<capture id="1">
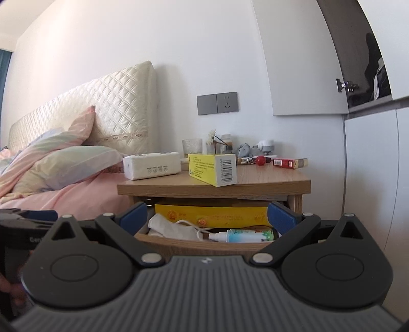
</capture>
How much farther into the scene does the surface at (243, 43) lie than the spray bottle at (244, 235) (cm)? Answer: Looks like 39.2 cm.
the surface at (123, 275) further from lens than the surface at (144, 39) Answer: no
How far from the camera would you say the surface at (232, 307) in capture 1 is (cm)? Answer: Depth: 3.7 cm.
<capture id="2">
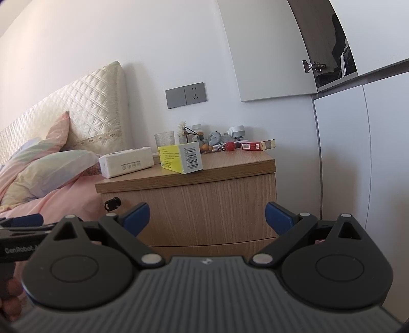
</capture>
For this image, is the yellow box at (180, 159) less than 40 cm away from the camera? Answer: yes
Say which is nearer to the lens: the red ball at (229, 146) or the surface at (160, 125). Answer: The red ball at (229, 146).
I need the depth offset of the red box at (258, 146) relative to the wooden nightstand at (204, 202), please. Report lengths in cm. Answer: Something like 9.7 cm.
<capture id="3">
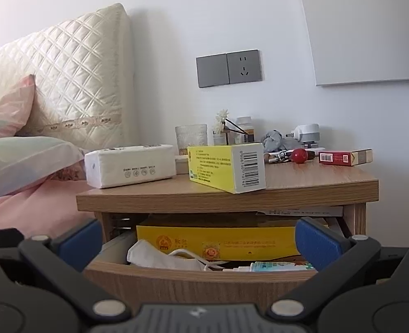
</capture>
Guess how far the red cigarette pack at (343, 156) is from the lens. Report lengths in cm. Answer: It's 45.0 cm away.
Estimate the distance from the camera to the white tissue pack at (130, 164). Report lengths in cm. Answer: Depth: 47.6 cm.
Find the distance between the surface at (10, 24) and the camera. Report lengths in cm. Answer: It's about 95.7 cm away.
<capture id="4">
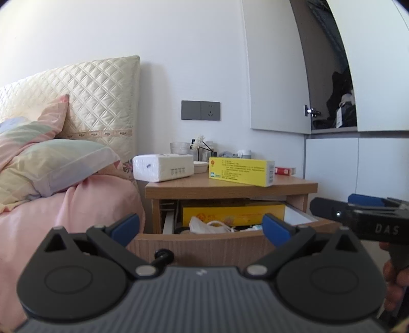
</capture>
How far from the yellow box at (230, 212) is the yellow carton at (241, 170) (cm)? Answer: About 10.5 cm apart.
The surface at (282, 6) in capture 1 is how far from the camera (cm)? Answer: Its depth is about 64.2 cm.
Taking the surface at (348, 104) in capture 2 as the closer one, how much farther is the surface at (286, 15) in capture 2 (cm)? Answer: Roughly 18.4 cm farther from the camera.
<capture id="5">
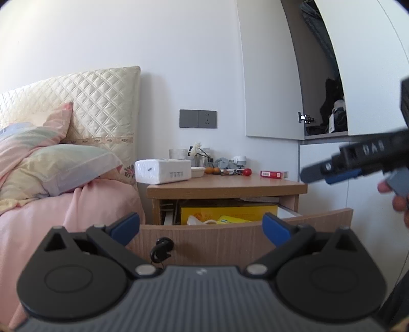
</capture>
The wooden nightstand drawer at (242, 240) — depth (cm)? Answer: 25.4 cm from the camera.
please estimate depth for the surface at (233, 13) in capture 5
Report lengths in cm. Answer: It's roughly 84.5 cm from the lens.
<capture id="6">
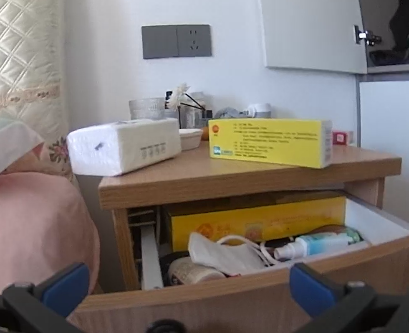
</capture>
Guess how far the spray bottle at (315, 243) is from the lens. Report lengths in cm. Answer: Around 38.4 cm.
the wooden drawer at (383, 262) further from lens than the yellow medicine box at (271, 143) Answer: no
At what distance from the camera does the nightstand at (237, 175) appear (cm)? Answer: Somewhere near 33.2 cm.
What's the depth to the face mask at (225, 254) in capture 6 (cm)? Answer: Roughly 35.0 cm from the viewpoint.
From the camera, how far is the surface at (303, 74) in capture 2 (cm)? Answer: The camera is 69.6 cm from the surface at (303, 74) in capture 2.
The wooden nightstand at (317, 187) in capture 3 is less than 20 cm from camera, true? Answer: no
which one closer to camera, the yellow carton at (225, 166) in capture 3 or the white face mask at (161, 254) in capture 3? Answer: It's the yellow carton.
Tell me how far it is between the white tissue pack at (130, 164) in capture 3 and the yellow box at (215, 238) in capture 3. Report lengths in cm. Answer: I get 17.7 cm.
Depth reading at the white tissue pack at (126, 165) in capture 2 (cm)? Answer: Its depth is about 46.2 cm.
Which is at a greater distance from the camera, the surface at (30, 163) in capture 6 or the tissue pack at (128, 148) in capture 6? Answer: Probably the surface at (30, 163) in capture 6.
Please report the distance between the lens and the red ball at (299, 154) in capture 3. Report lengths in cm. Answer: 55.9 cm.
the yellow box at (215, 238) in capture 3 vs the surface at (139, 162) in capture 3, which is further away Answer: The farther one is the surface at (139, 162) in capture 3.
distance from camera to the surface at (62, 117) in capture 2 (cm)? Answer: About 70.3 cm.
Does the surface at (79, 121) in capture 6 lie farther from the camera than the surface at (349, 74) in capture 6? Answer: no
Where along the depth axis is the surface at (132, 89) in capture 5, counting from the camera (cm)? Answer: Maybe 71.1 cm.
